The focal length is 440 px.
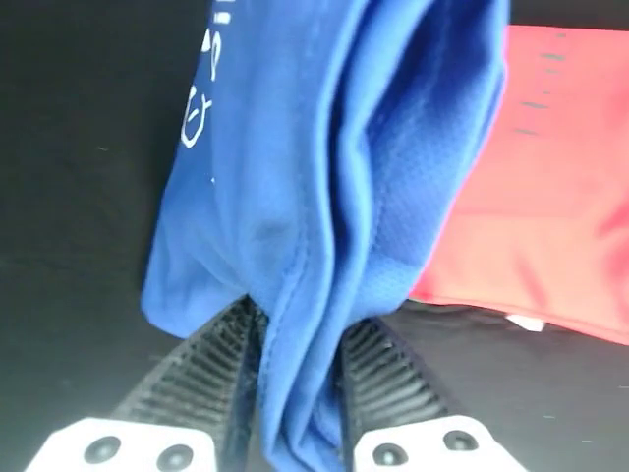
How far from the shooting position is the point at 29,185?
23.9 centimetres

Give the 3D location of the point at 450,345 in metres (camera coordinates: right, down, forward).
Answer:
(0.074, 0.065, 0.263)

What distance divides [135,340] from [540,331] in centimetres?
23.6

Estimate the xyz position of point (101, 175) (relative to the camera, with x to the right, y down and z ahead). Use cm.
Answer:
(-12.1, -3.3, 24.1)

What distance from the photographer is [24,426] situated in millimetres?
256

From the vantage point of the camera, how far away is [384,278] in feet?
0.368

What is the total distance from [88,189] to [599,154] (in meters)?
0.257

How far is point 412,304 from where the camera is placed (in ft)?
0.848

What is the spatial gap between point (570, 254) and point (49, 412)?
0.961 ft

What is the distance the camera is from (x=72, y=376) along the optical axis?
0.835 feet

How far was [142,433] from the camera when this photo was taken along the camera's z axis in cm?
7.5

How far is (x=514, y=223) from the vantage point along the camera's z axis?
0.669 ft

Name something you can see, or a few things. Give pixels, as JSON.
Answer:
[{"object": "blue shirt", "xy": [285, 168]}]

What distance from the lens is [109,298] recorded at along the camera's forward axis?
25.1cm

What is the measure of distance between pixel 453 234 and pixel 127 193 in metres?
0.173
